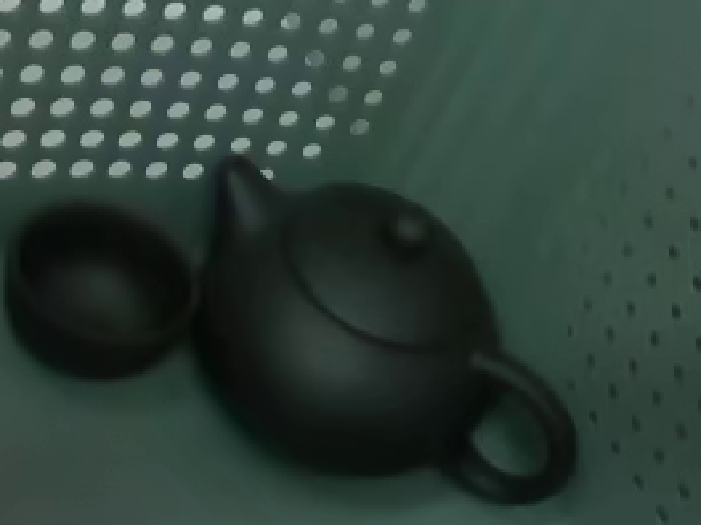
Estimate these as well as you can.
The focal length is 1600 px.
Between point (x=88, y=1) and point (x=519, y=507), which is at greater depth?
Point (x=519, y=507)

How far is point (x=622, y=253) from where the picture was taken?
39.4 centimetres

Tell me the distance between point (x=622, y=253) and point (x=540, y=120).
4.1 centimetres

